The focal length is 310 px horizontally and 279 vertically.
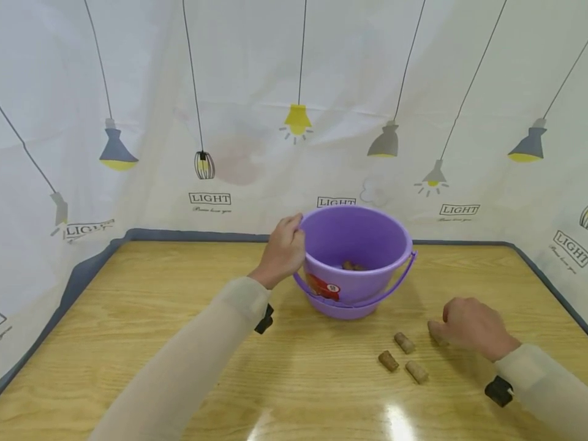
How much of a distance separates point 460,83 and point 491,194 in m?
0.296

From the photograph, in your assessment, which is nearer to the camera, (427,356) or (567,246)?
(427,356)

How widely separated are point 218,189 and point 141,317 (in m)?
0.321

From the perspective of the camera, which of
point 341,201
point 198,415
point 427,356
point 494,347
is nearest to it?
point 494,347

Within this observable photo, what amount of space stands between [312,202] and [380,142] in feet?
0.704

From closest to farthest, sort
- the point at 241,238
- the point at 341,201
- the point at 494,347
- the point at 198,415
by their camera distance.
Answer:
the point at 494,347 < the point at 198,415 < the point at 341,201 < the point at 241,238

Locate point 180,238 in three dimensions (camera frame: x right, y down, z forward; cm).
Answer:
(-28.2, 5.1, 78.9)

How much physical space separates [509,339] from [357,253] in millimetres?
290

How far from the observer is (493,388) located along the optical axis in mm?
409

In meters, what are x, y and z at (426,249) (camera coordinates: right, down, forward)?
(0.338, 0.084, 0.763)

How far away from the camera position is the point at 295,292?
646mm

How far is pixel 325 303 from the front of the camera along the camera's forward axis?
53.5cm

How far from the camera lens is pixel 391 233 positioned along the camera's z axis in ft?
2.011

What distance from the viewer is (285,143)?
624 mm

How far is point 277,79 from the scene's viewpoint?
55.8 centimetres

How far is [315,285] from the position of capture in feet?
1.792

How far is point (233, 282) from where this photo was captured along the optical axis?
438 millimetres

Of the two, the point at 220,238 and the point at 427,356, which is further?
the point at 220,238

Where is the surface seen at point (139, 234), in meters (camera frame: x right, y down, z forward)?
(-0.379, 0.038, 0.785)

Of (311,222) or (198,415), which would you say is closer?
(198,415)

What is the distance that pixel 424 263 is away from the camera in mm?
716

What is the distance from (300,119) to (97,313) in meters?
0.573

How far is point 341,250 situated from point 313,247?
0.183 feet
